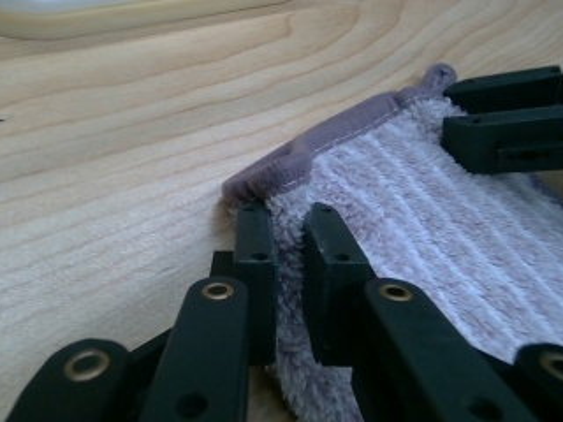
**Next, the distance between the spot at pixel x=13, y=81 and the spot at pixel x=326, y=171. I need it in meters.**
Around 0.105 meters.

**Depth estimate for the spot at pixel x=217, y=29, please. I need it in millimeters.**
Looks like 164 millimeters.

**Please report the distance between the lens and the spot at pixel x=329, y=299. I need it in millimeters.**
Roughly 76 millimeters.

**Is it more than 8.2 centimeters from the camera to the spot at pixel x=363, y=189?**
yep

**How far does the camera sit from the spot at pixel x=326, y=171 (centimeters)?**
I'd say 12.4 centimeters.

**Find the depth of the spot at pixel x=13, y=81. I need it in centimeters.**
Around 11.5 centimeters.

